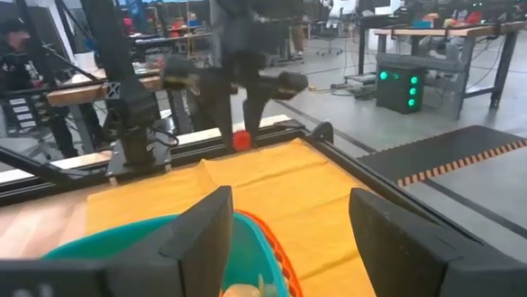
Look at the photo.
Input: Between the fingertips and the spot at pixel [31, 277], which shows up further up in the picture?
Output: The fingertips
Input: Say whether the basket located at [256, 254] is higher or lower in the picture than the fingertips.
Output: Lower
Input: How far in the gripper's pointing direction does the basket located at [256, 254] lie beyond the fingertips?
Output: 0.127 meters
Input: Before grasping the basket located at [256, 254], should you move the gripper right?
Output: No
